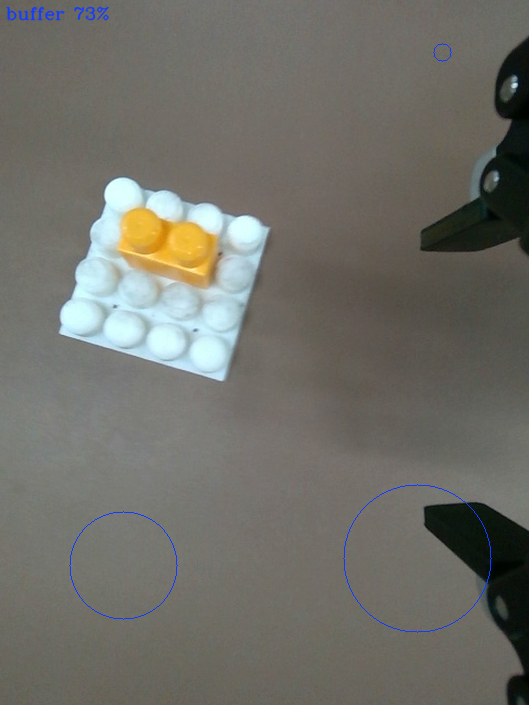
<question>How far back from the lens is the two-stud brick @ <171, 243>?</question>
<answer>28 cm</answer>
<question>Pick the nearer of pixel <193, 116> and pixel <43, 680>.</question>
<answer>Pixel <43, 680></answer>
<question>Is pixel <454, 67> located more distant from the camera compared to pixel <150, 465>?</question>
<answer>Yes</answer>
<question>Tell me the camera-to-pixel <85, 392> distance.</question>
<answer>32 cm</answer>
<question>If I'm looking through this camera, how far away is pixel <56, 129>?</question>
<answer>34 cm</answer>
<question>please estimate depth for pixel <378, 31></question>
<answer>38 cm</answer>
